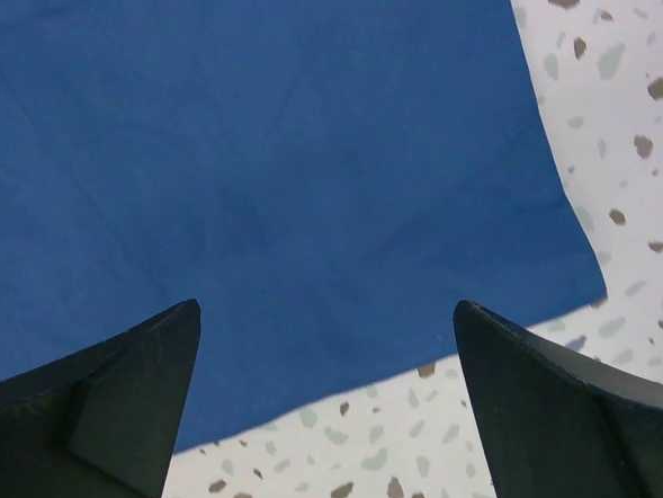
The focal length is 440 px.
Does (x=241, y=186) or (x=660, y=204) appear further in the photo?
(x=660, y=204)

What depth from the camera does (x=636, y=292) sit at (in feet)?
1.047

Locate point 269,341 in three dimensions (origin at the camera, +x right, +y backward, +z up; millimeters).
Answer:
(-42, -298, -63)

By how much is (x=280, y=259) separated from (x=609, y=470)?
24.0 centimetres

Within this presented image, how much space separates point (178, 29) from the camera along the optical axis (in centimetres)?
27.5

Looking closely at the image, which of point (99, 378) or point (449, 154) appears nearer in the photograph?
point (99, 378)

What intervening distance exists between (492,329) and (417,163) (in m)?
0.191

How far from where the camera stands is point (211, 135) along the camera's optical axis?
0.283m

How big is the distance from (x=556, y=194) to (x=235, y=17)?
0.230 meters

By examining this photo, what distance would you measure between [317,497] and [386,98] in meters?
0.289

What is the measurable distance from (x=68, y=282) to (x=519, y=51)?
0.330m

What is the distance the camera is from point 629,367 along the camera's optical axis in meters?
0.327

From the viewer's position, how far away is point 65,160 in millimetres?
280

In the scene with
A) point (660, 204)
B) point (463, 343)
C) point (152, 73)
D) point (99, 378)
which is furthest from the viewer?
point (660, 204)

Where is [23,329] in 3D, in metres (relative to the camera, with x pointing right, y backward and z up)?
(-0.207, -0.293, -0.054)

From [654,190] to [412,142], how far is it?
0.179 meters

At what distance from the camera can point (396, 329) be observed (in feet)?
0.951

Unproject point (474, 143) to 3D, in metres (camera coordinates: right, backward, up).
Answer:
(0.093, -0.289, 0.068)

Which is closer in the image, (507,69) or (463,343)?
(463,343)

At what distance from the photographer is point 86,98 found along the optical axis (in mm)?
277

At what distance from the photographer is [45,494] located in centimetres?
7.0

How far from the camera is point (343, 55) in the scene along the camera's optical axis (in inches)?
10.99

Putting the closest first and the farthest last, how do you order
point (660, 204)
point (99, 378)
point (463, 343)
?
point (99, 378), point (463, 343), point (660, 204)
